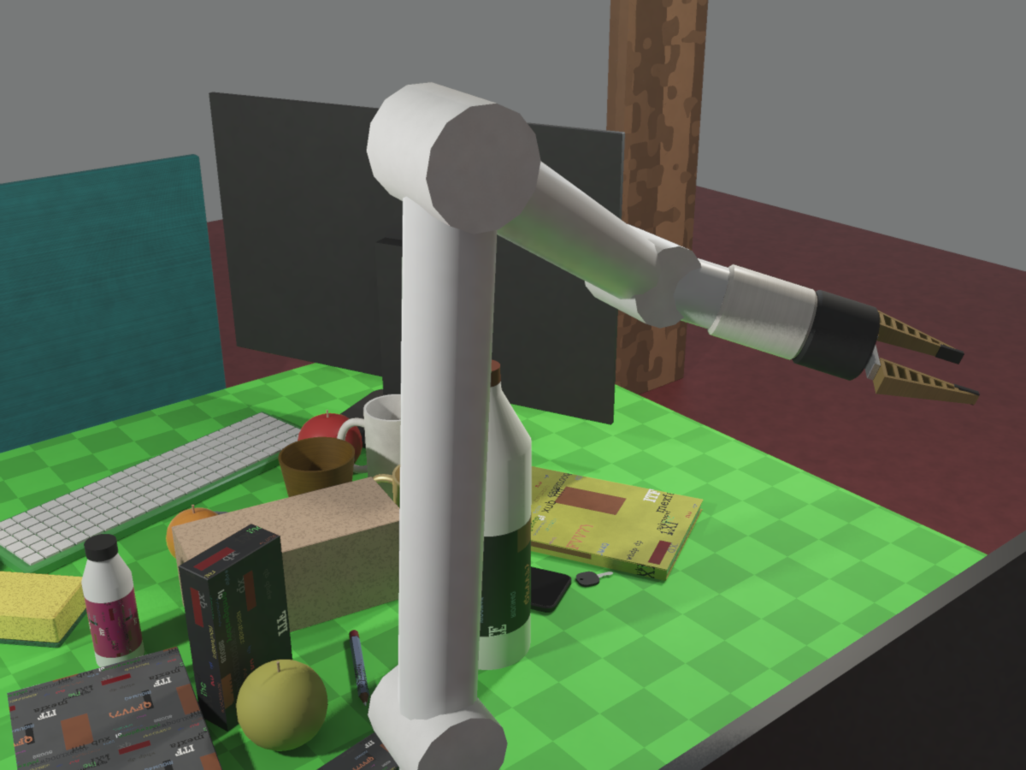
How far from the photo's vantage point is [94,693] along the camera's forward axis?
1.053 m

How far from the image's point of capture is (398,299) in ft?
4.951

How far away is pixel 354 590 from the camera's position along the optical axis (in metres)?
1.205

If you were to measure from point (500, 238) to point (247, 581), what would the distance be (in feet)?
1.947

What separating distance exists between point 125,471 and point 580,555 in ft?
1.997

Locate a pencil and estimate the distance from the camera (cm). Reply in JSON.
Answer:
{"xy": [359, 666], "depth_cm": 111.9}

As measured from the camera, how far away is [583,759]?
1016 millimetres

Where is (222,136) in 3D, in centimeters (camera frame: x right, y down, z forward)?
(-40.3, -34.5, 157.4)

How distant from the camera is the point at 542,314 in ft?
4.755

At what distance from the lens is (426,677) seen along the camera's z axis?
764 millimetres

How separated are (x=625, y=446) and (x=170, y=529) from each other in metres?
0.619

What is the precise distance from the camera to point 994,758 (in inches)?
49.17

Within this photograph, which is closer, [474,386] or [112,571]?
[474,386]

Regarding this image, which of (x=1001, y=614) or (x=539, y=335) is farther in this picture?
(x=539, y=335)

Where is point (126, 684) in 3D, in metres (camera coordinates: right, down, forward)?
(-0.362, 0.281, 1.065)

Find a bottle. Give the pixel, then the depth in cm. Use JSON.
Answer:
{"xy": [110, 602], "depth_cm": 109.9}

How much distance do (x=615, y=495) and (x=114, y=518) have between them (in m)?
0.608

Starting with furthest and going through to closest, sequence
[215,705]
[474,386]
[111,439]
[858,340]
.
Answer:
1. [111,439]
2. [215,705]
3. [858,340]
4. [474,386]

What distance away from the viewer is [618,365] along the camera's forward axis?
12.541 ft
